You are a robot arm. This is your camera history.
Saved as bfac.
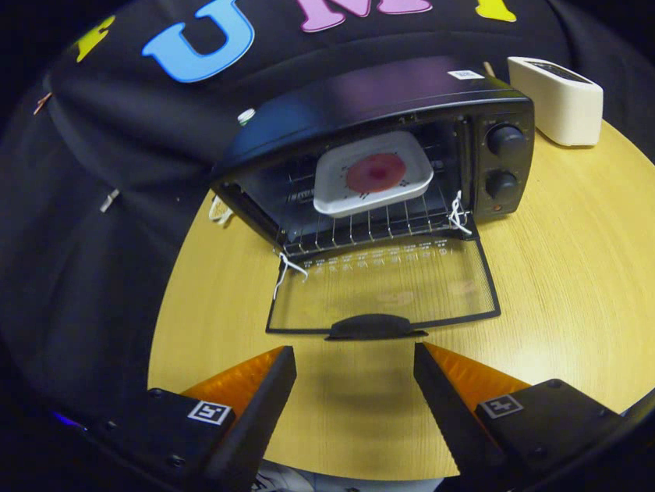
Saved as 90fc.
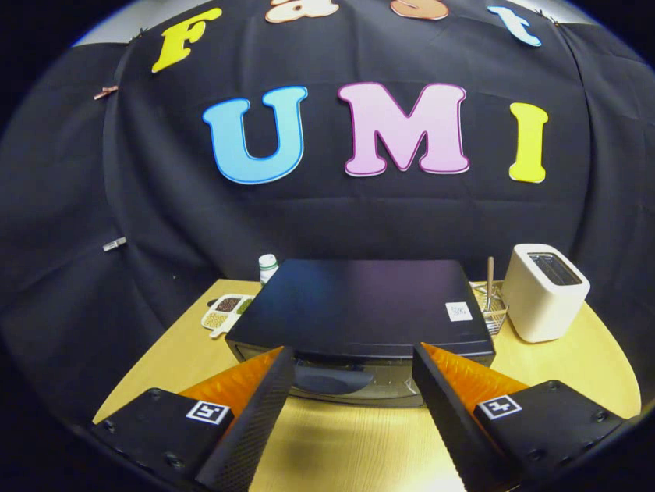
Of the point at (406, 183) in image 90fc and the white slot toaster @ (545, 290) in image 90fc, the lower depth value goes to the white slot toaster @ (545, 290) in image 90fc.
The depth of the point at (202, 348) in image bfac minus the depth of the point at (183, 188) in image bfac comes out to -36 cm.
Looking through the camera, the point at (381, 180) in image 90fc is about 68 cm away.
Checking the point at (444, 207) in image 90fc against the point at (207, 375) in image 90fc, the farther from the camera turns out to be the point at (444, 207) in image 90fc.
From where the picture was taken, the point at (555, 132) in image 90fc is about 49 cm away.
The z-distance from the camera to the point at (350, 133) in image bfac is 18 cm.
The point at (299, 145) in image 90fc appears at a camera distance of 67 cm.
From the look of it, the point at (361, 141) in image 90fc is 64 cm from the camera.
